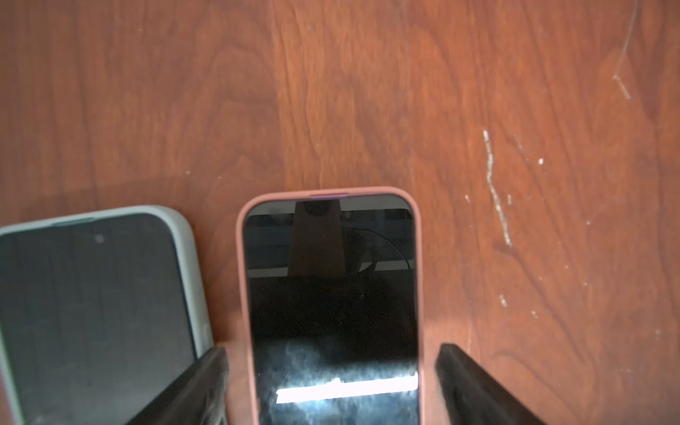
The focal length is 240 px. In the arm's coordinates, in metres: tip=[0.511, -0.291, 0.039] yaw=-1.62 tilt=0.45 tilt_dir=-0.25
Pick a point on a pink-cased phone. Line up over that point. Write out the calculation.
Pink-cased phone: at (327, 193)
Spot straight below the gripper: (333, 337)
Offset right in the image ≈ -0.003 m
Offset up in the image ≈ 0.060 m
Image right, in the arm's axes = (cos(yaw), sin(yaw)) = (cos(-1.62), sin(-1.62)) = (-0.049, -0.999)
Image up, in the arm's axes = (-sin(yaw), cos(yaw)) = (0.999, -0.049)
Move = offset right · image right + offset up · image up = -0.003 · (-0.049, -0.999) + 0.060 · (0.999, -0.049) = (0.060, 0.000) m
Goal = tip + move = (0.511, -0.291) + (0.060, 0.000) = (0.571, -0.291) m
Distance to move = √(0.060² + 0.000²) = 0.060 m
Lined up to begin with (within 0.02 m)? 0.060 ≥ 0.02, so no
